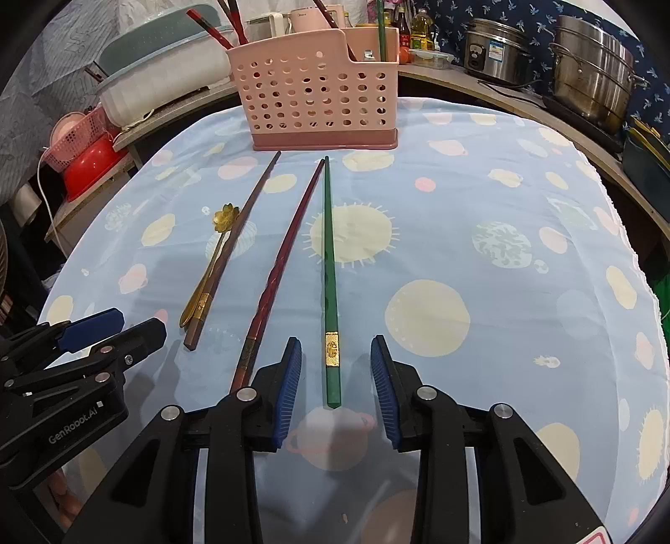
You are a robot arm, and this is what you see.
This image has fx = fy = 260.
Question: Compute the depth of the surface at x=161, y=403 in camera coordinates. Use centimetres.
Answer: 12.2 cm

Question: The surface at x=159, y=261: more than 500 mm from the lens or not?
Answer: No

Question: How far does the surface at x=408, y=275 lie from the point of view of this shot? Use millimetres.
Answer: 162 mm

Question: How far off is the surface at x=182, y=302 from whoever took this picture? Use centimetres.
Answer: 16.6 cm

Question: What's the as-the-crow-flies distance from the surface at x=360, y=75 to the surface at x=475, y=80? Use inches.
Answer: 27.7 in

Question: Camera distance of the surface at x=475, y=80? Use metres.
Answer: 0.554 m

